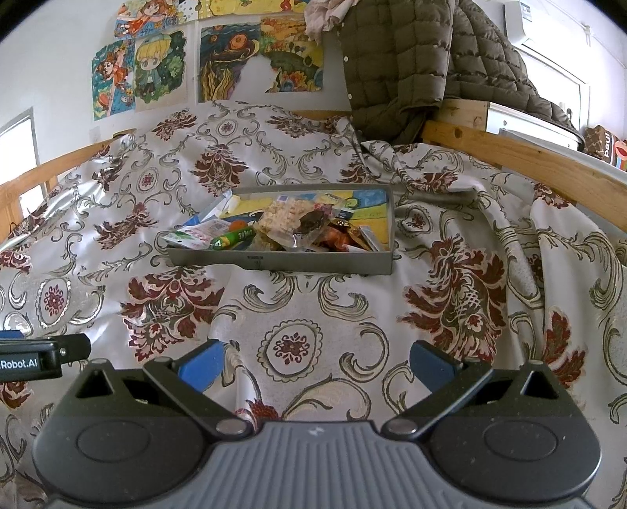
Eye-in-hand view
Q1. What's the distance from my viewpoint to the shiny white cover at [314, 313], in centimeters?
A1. That's 31.7cm.

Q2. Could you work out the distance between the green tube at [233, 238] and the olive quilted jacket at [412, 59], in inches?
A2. About 25.0in apart.

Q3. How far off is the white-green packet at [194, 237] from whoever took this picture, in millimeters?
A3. About 434mm.

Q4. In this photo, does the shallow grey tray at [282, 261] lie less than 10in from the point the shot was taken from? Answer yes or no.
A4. no

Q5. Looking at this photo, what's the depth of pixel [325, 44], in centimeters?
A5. The depth is 93.3cm.

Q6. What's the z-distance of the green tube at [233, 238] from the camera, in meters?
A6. Close to 0.421m.

